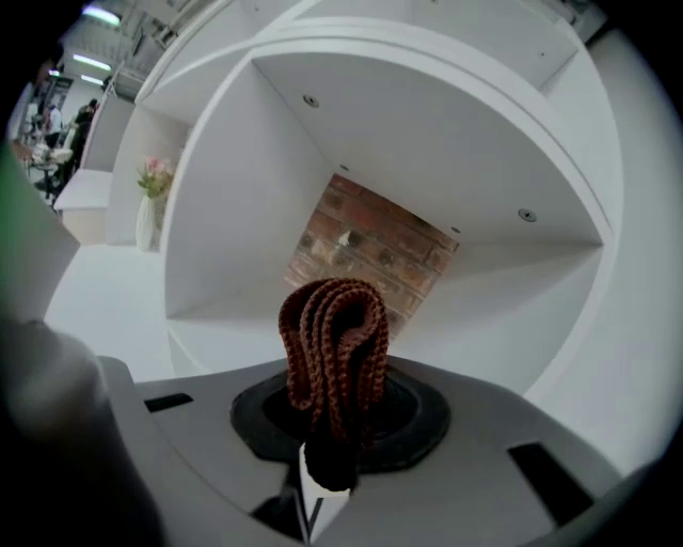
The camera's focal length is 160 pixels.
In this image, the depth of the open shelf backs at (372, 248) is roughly 0.36 m.
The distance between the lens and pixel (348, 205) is 0.35 m.
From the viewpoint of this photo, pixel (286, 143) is 0.14 m away.
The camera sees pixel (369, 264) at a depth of 0.36 m.
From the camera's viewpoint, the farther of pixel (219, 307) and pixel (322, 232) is pixel (322, 232).
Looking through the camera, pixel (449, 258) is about 0.32 m away.
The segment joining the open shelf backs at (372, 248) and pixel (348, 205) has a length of 0.11 m.
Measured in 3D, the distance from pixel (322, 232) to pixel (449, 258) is 0.30 m.
